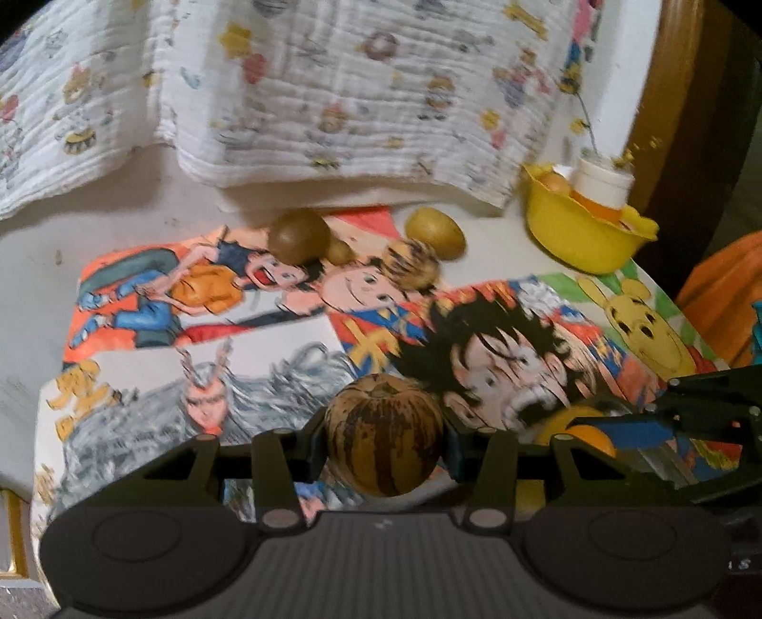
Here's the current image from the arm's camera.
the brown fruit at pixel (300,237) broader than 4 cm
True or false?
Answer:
True.
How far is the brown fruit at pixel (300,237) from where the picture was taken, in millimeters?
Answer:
329 mm.
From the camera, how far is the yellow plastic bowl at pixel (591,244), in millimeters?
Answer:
390 mm.
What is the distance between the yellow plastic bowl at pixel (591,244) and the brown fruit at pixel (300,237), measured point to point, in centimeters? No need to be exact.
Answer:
35 cm.
